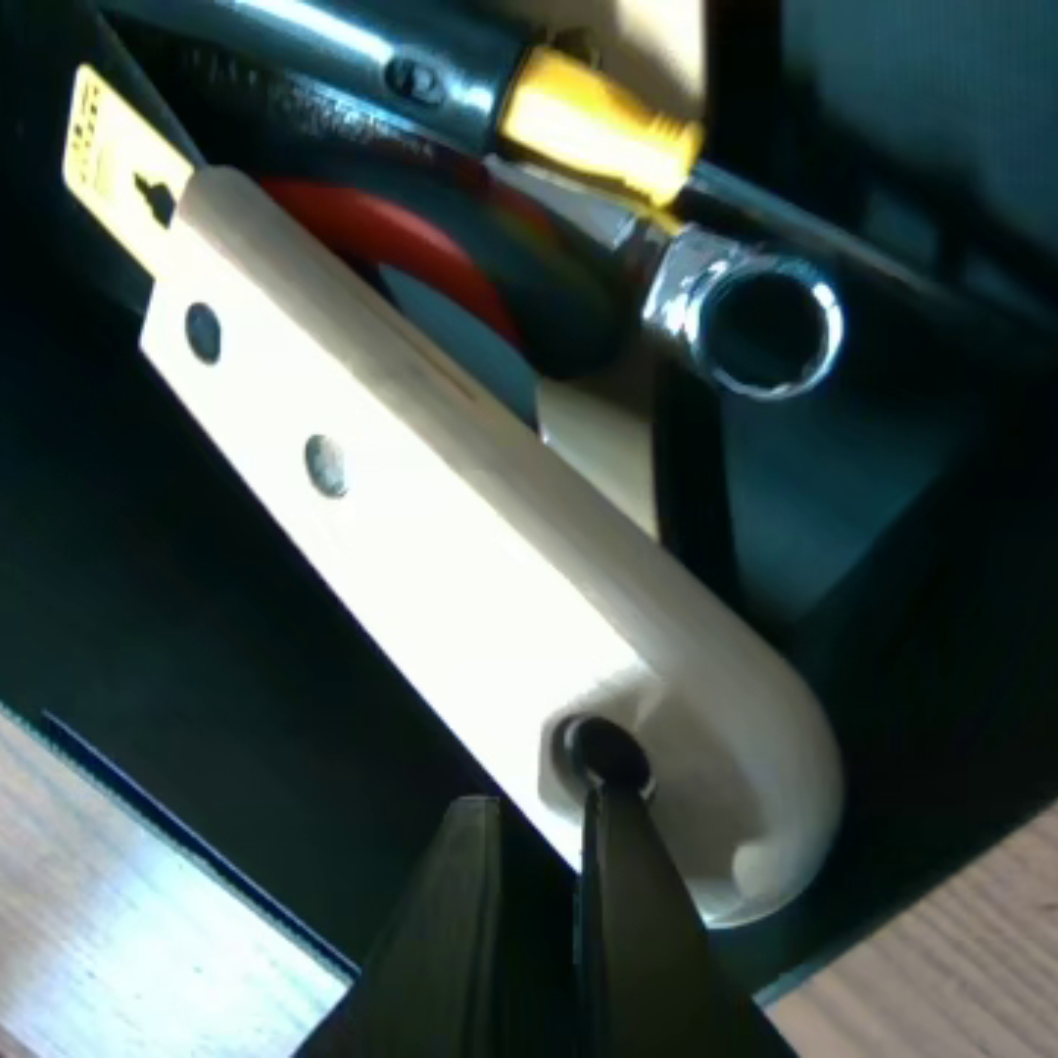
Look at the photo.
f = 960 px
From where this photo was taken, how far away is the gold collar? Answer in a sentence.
That's 112mm.
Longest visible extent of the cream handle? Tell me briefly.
close to 98mm
